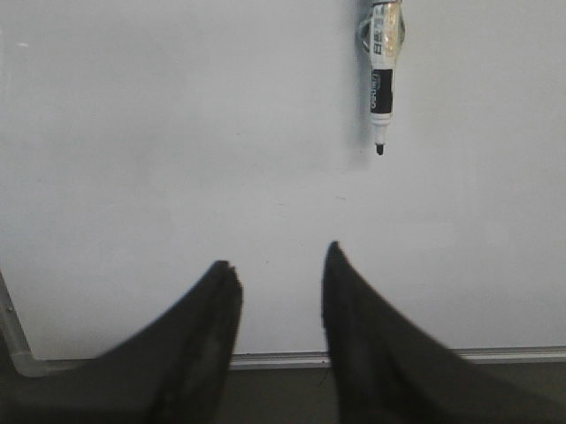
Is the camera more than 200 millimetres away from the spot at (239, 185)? yes
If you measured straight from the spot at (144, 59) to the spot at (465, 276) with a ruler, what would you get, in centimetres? Taking depth into account, the spot at (144, 59) and the spot at (465, 276) are 30.5 centimetres apart.
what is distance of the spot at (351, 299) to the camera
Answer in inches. From the lens, the spot at (351, 299) is about 3.7 inches away.
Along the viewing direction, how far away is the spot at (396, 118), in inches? The z-distance from the camera to the spot at (396, 118) is 12.4 inches.
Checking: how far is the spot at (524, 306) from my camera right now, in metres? The spot at (524, 306) is at a depth of 0.377 metres.
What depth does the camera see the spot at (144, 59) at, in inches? The spot at (144, 59) is at a depth of 12.0 inches.
